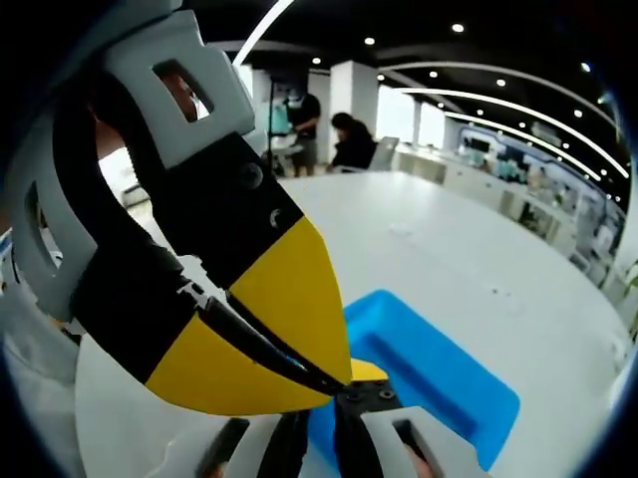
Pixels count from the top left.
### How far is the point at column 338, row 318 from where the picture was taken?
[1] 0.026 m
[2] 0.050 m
[2] 0.050 m

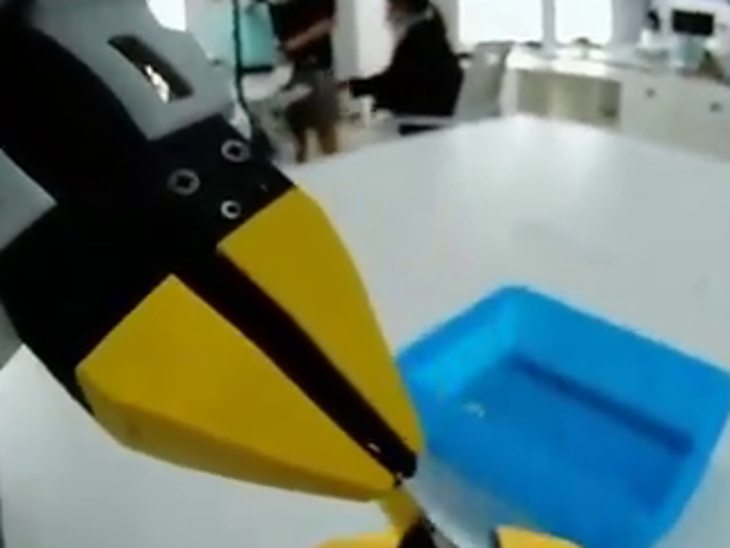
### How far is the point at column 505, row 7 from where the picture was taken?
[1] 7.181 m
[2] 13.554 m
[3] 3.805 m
[3] 3.805 m

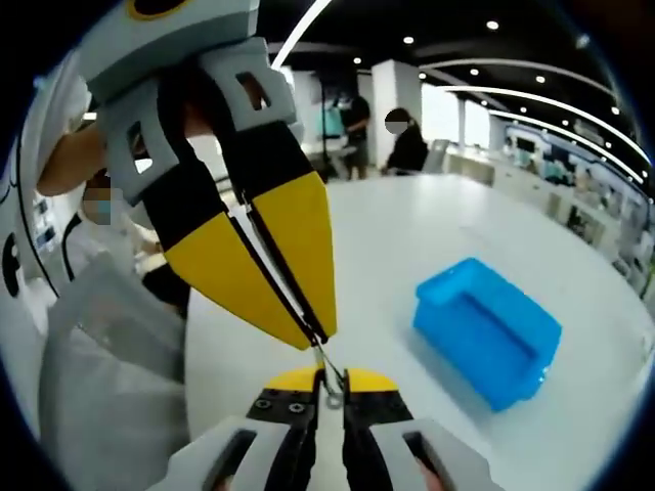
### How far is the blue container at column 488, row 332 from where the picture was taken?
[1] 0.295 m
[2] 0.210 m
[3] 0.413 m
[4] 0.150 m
[2] 0.210 m

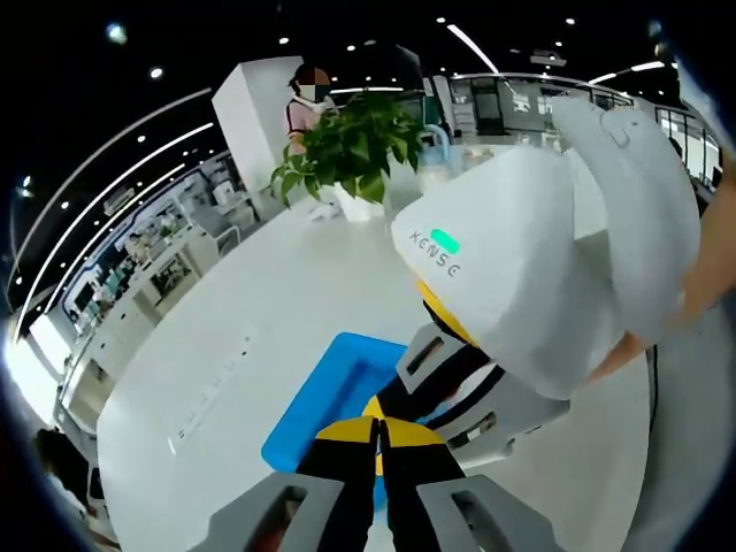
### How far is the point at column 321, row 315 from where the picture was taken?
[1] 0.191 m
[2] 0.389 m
[2] 0.389 m

